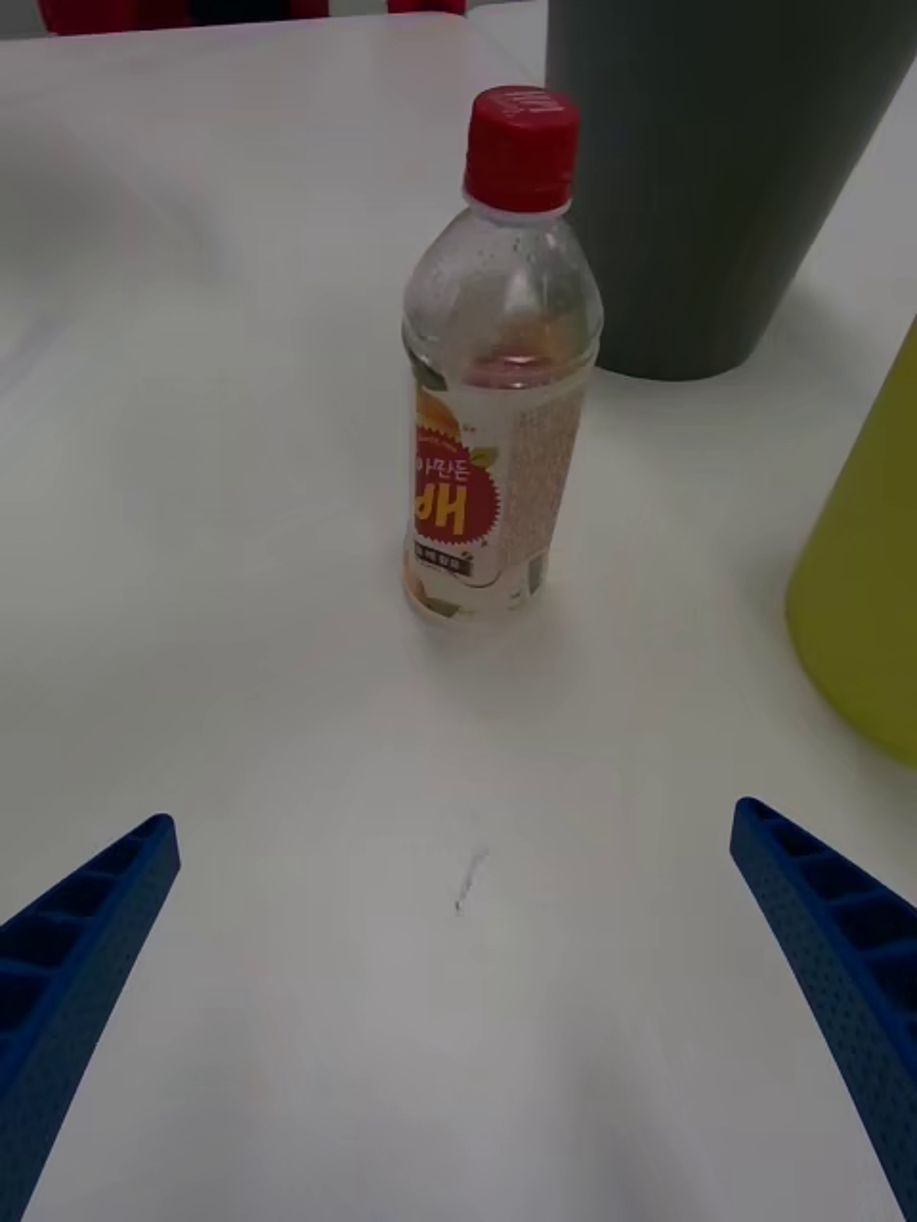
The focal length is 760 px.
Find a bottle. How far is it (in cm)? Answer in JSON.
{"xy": [493, 373], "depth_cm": 23.8}
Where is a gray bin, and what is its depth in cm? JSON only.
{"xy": [709, 172], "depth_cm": 35.9}
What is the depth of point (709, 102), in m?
0.332
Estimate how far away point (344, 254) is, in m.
0.535
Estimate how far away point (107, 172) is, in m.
0.575
